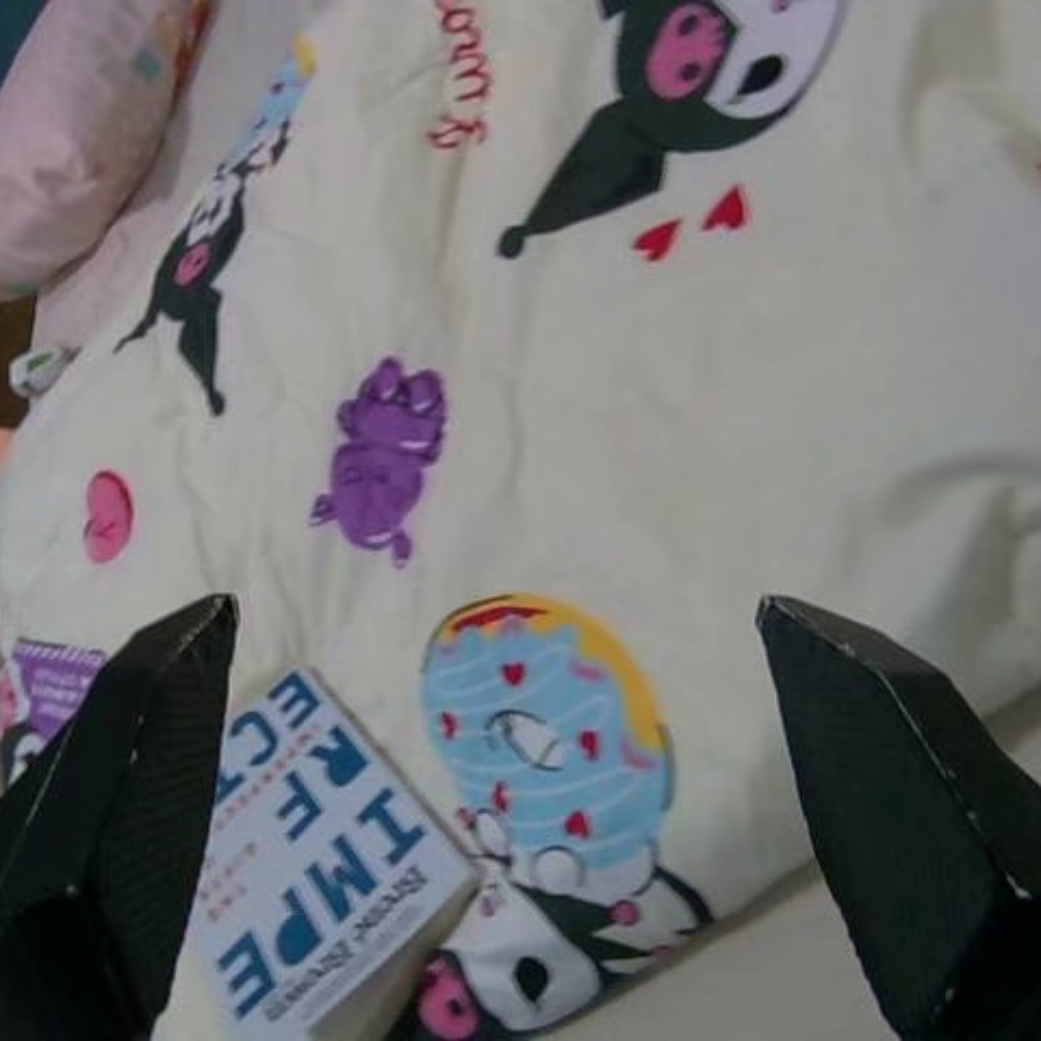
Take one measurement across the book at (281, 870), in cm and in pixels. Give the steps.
Physical span ≈ 15.1 cm
Edge pixels: (193, 944), (396, 775)
Span in pixels = √((396 - 193)² + (944 - 775)²) = 264 px
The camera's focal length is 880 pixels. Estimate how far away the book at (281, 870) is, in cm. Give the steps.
Distance from the camera = focal length · physical span / span in pixels = 880 · 15.1 / 264 = 50.3 cm
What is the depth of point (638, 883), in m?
0.360
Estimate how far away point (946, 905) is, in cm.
7.3
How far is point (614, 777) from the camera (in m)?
0.372
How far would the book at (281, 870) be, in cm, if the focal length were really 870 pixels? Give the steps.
Distance from the camera = focal length · physical span / span in pixels = 870 · 15.1 / 264 = 49.8 cm
